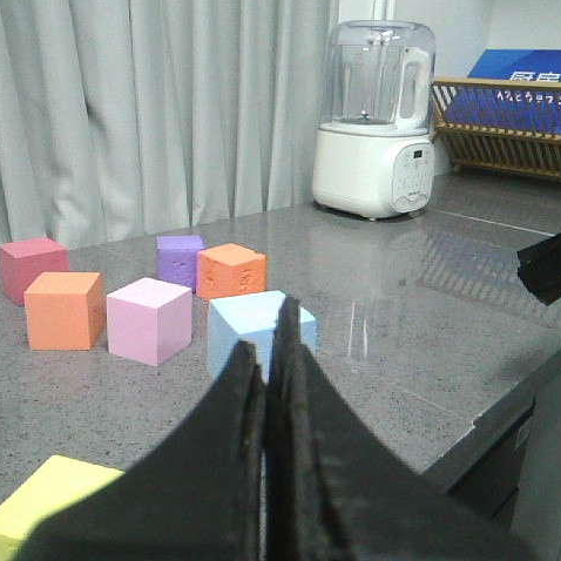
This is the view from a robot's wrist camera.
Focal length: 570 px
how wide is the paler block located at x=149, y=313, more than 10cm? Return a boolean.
false
